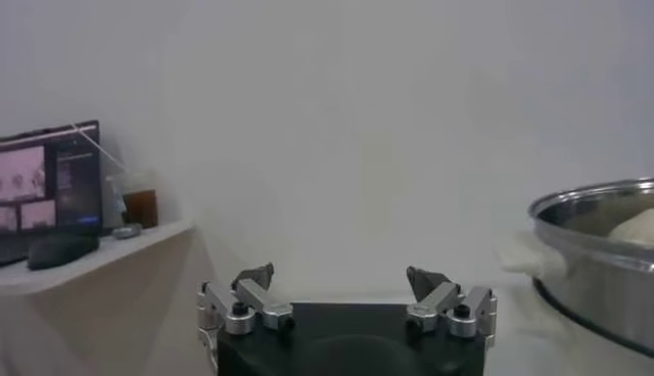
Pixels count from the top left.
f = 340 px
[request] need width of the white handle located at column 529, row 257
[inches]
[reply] 2.2 in
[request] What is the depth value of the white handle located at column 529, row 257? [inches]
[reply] 11.2 in
